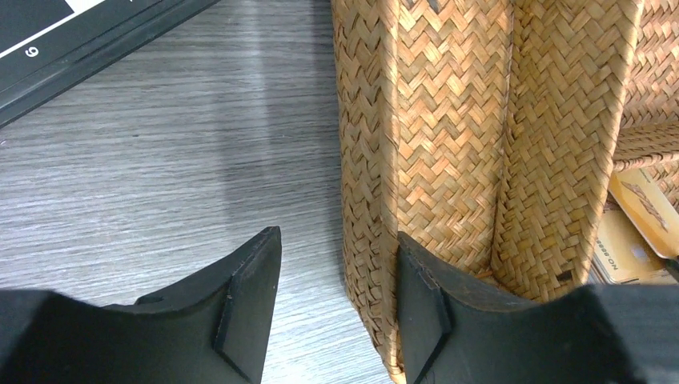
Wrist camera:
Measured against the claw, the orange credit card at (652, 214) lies right.
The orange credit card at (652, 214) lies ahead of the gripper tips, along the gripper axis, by 29 mm.
